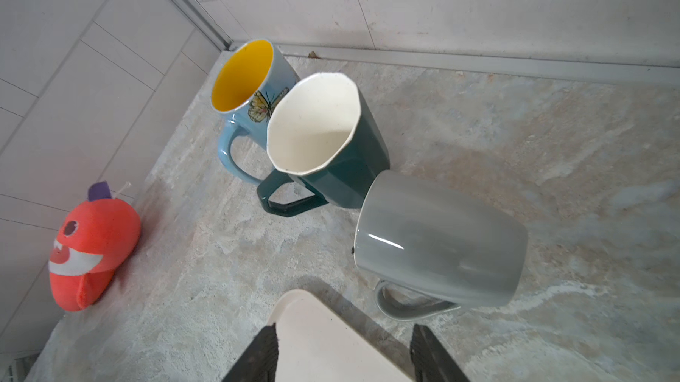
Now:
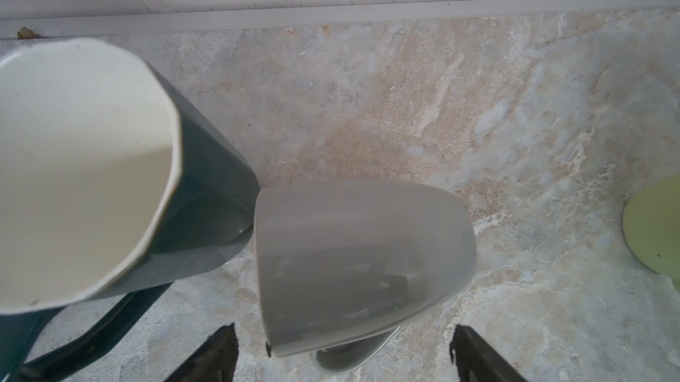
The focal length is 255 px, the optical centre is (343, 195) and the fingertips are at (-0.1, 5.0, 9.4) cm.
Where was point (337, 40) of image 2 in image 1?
[496, 87]
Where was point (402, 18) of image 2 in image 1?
[573, 77]
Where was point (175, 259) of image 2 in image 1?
[337, 183]
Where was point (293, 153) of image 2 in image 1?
[423, 161]
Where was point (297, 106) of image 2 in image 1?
[441, 130]
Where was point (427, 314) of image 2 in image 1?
[475, 326]
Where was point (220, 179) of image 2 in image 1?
[367, 154]
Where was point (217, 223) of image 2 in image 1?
[359, 179]
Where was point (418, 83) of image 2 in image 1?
[562, 138]
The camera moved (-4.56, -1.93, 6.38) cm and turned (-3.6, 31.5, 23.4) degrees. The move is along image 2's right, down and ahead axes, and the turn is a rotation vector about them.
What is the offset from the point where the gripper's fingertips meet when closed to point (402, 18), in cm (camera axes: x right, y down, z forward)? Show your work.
Match in image 1: (573, 77)
Lens distortion: small
Without the rotation = (573, 77) rotated by (3.6, -31.5, -23.4) degrees = (346, 43)
Disparity in x = 346 - 402 = -56 px
Pixels from centre = 346 - 343 = 3 px
Depth = (focal length * move right - pixels from centre * move ahead) / disparity = (255 * (-4.56) - 3 * 6.38) / (-56) = (-1162.8 - 19.14) / (-56) = -1181.94 / (-56) = 21.1 cm
Right of the camera: about 4.9 cm
Down from the camera: about -13.8 cm
From the fingertips = (right, down, depth) - fingertips = (4.9, -13.8, 21.1) - (-0.1, 5.0, 9.4) = (5.0, -18.8, 11.7) cm
Would closing now pinch that exact spot? no
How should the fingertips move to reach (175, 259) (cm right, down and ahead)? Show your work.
Match in image 1: (337, 183)
Lens distortion: small, but non-square pixels can throw off triangulation
Estimated depth: about 9.5 cm
Right of the camera: about -6.2 cm
Down from the camera: about 2.2 cm
From the fingertips = (right, down, depth) - fingertips = (-6.2, 2.2, 9.5) - (-0.1, 5.0, 9.4) = (-6.1, -2.8, 0.1) cm
Would closing now pinch that exact spot? no
